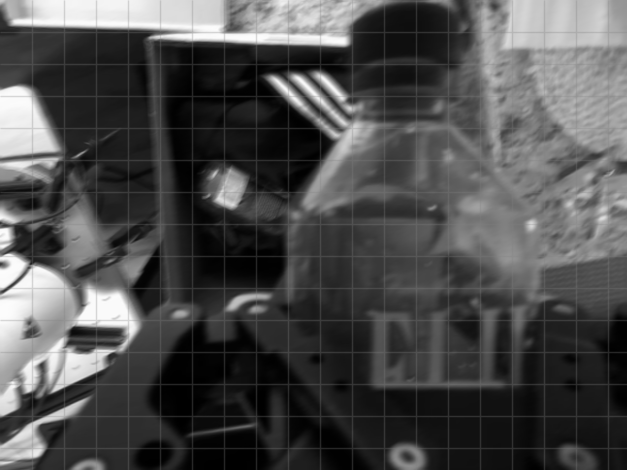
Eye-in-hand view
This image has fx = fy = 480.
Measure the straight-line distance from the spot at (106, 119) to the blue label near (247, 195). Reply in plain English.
The Euclidean distance from the spot at (106, 119) to the blue label near (247, 195) measures 1160 mm.

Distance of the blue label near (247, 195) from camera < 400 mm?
nope

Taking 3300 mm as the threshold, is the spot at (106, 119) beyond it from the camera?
nope

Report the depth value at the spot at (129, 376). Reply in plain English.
The depth of the spot at (129, 376) is 95 mm.

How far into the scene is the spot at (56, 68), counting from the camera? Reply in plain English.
The estimated depth of the spot at (56, 68) from the camera is 1501 mm.

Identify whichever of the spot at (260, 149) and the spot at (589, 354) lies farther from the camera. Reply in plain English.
As for the spot at (260, 149) and the spot at (589, 354), the farther away is the spot at (260, 149).

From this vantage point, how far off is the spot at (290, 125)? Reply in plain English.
From the viewpoint of this photo, the spot at (290, 125) is 573 mm away.

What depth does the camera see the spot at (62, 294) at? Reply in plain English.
Looking through the camera, the spot at (62, 294) is about 810 mm away.

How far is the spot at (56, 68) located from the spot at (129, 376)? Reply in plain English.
The distance of the spot at (56, 68) from the spot at (129, 376) is about 1706 mm.

